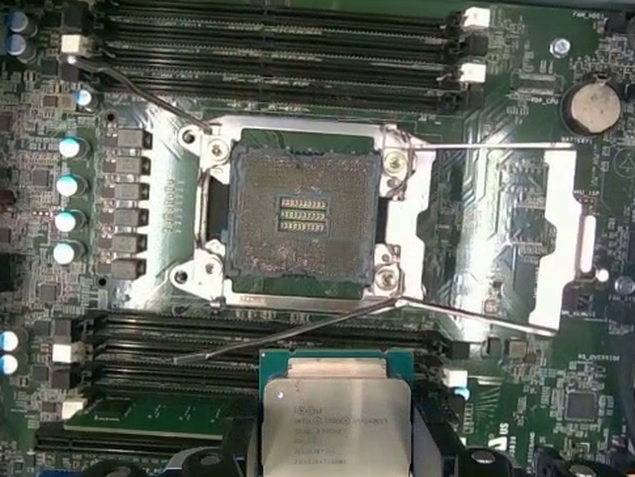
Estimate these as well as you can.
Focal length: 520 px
the cpu @ [335, 423] further than 27 centimeters from cam
(yes/no)

no

Need depth of the green motherboard @ [7, 109] from the camera. Use centimetres.

20.2 centimeters

From this vantage point, how far off is the open socket @ [304, 219] (centimetres)?

20.7 centimeters

Please determine how far apart the cpu @ [335, 423] and the open socket @ [304, 219] are. Use centimetres.

8.5 centimeters

How much distance separates the camera from the spot at pixel [381, 237] (centimetres)?

20.7 centimeters

Work out how far the spot at pixel [466, 91] is from the camera's viewpoint. Use centimetres.

19.2 centimeters

Tell me the distance between the camera and the spot at pixel [549, 119]. Use centimetres.

21.1 centimeters

How far would I have to move to get from the green motherboard @ [7, 109] to the spot at pixel [381, 237] in a straight line (centimetres)?

15.9 centimeters

